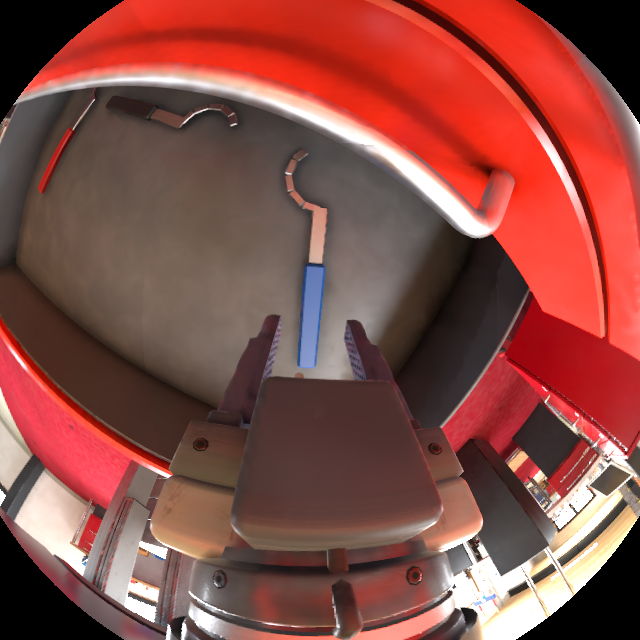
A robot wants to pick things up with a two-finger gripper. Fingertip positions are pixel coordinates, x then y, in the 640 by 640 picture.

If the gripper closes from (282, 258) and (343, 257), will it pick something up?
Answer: Yes

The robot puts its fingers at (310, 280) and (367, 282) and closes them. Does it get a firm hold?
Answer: No

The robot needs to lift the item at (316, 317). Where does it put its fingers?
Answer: [[293, 261], [333, 259]]

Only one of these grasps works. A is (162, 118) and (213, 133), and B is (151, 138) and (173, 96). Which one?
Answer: B

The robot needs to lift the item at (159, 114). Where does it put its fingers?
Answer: [[148, 129], [166, 101]]

